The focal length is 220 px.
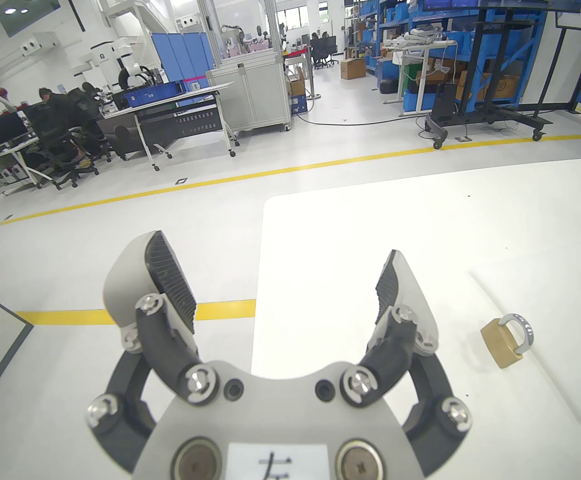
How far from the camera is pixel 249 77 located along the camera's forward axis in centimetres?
271.1

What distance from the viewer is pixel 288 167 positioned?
2266 mm

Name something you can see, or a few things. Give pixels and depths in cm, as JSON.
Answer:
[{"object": "small brass padlock", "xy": [501, 347], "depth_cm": 21.5}]

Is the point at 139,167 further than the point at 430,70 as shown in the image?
Yes

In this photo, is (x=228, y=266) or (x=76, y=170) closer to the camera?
(x=228, y=266)

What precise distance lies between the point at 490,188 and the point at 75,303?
7.298 ft

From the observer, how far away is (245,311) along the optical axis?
45.48 inches

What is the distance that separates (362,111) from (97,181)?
13.621ft

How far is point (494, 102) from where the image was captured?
221.9 cm

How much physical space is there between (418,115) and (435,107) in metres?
0.763

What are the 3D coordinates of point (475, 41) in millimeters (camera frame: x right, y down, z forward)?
(1671, -1709, 1637)

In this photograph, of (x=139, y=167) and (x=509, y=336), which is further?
(x=139, y=167)

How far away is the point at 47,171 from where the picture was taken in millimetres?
3430

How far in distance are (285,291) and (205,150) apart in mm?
3237

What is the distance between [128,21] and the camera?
14.750 ft

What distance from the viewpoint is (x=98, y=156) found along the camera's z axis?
363.3 cm

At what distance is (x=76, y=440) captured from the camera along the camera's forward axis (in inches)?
34.10

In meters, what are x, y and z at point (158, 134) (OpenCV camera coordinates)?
(-1.600, -1.362, 2.727)
